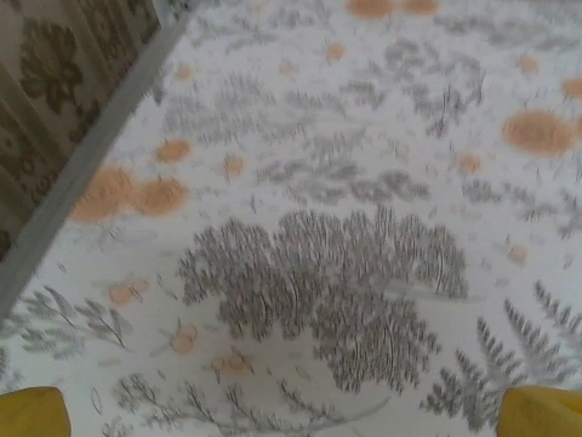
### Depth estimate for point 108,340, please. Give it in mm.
245 millimetres

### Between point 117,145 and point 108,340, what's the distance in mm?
146 millimetres

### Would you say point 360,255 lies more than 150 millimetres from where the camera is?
yes

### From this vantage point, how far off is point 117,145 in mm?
330 millimetres

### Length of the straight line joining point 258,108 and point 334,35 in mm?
98 millimetres

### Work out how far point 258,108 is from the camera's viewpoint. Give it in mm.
339 millimetres

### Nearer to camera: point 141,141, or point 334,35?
point 141,141

